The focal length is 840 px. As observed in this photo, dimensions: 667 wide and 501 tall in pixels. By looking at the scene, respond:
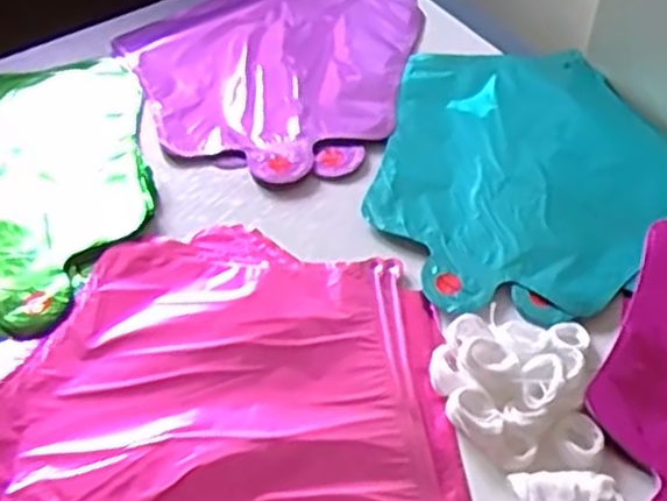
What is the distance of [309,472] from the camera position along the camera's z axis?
1.440ft

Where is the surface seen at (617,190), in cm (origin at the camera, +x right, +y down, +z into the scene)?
(19.2, -4.1, 55.9)

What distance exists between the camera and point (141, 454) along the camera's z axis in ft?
1.460

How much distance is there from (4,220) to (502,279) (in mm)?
386

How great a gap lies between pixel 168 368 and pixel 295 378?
0.231 ft

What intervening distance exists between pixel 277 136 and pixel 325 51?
4.01 inches

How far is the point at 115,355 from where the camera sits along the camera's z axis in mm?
485

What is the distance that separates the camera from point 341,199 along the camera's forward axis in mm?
561

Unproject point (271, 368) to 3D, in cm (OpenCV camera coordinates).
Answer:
(-3.4, 6.5, 47.8)

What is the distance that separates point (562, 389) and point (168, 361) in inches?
8.54

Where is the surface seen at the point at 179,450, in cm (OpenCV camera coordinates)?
(-7.9, 10.2, 44.7)

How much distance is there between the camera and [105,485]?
435 mm

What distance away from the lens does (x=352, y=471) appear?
43.9cm

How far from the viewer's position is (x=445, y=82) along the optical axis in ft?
2.072

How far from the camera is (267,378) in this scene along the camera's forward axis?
474mm

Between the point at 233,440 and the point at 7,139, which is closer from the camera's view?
the point at 233,440

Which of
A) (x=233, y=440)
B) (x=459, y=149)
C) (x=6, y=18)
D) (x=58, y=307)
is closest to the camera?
(x=233, y=440)

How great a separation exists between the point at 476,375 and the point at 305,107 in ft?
0.838

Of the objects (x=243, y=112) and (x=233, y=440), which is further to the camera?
(x=243, y=112)

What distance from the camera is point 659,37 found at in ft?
2.030

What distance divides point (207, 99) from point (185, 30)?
0.314ft

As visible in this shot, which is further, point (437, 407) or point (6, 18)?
point (6, 18)

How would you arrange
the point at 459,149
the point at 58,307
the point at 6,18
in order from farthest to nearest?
the point at 6,18 → the point at 459,149 → the point at 58,307
